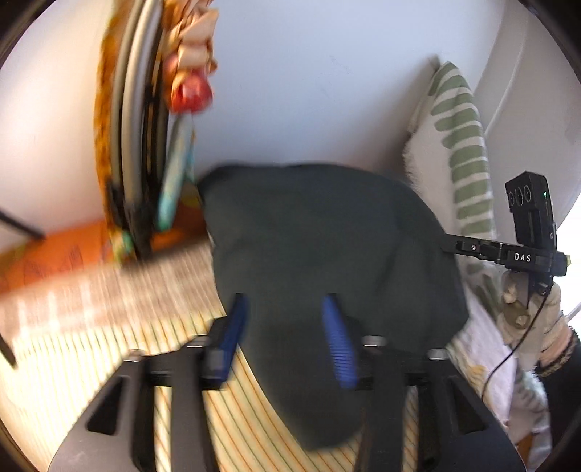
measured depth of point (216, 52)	16.6cm
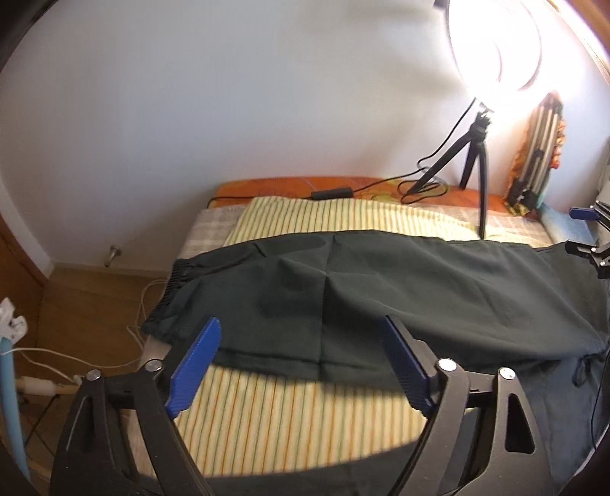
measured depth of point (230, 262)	22.6cm
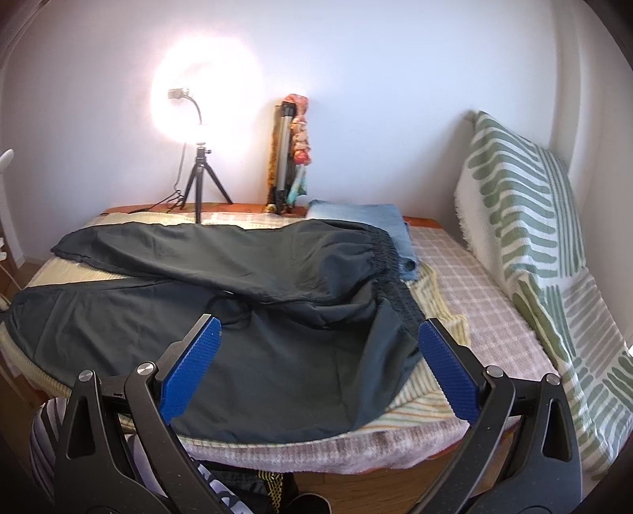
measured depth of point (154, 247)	43.9cm
